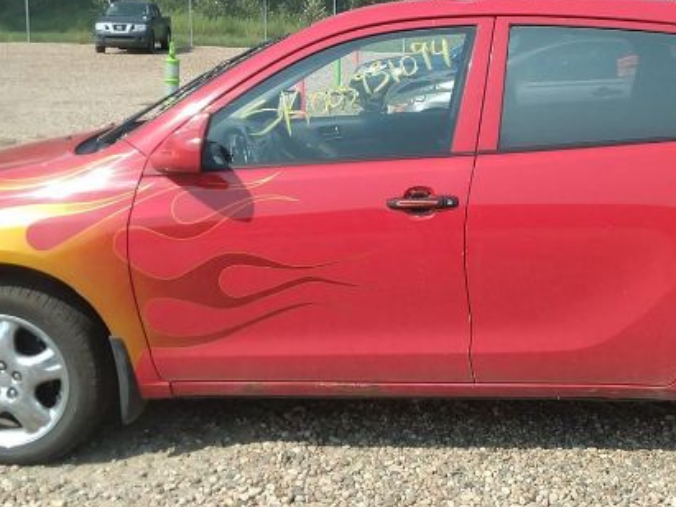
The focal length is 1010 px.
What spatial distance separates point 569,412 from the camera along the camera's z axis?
437cm

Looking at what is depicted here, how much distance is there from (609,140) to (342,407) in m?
1.68

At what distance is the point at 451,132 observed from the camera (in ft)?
12.0

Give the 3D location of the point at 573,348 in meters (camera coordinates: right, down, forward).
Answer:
(0.86, 0.35, 3.65)

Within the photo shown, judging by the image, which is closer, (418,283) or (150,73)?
(418,283)

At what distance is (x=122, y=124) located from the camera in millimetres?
4151

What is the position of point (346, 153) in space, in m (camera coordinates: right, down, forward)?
(0.03, -0.37, 3.73)

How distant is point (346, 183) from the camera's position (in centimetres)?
363

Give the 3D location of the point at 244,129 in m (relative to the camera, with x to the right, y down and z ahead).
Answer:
(-0.34, -0.46, 3.78)

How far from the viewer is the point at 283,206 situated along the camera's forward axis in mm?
3644

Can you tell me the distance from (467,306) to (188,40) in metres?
34.5

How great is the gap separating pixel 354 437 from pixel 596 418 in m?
1.05

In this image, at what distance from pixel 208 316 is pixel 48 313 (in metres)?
0.57

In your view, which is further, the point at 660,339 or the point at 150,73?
the point at 150,73

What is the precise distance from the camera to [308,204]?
11.9 ft

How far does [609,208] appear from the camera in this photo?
3.50 metres

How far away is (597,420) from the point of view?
14.0ft

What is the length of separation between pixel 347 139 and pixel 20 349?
1442 millimetres

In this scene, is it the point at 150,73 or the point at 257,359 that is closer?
the point at 257,359

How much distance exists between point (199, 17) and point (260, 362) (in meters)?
35.4

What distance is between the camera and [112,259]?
374 centimetres
